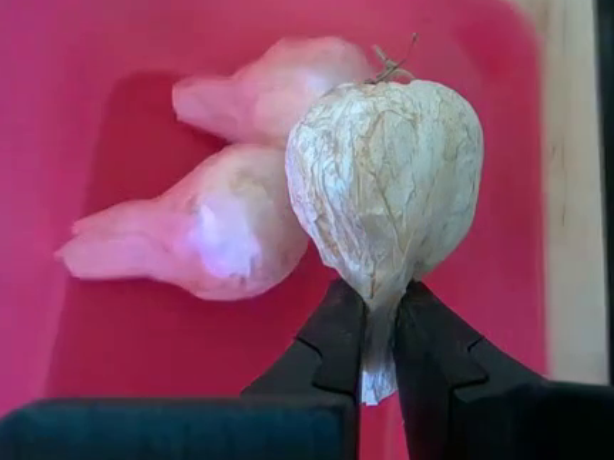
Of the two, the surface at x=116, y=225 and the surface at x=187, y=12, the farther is the surface at x=187, y=12.
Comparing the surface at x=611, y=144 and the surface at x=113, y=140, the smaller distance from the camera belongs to the surface at x=113, y=140.
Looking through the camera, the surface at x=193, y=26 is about 16.1cm away.
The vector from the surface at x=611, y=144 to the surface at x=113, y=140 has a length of 20.6cm.
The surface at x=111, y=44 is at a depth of 15.4cm.
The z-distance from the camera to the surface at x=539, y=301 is 17.6cm.
